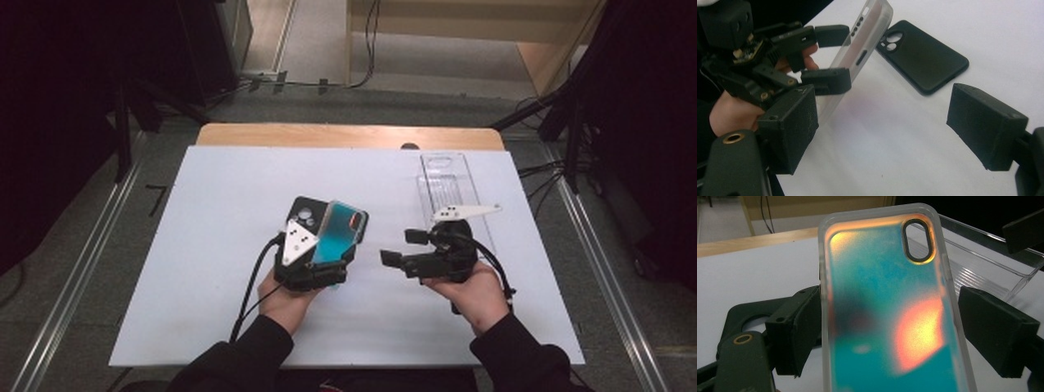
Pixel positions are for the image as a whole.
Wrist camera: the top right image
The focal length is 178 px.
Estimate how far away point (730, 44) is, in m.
0.15
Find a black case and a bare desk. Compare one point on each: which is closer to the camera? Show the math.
Black case: pixel (921, 57), depth ~ 26.7 cm
Bare desk: pixel (881, 135), depth ~ 23.5 cm
Depths: 23.5 < 26.7
Closer to the camera: bare desk
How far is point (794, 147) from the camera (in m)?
0.08
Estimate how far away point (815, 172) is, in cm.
24.3
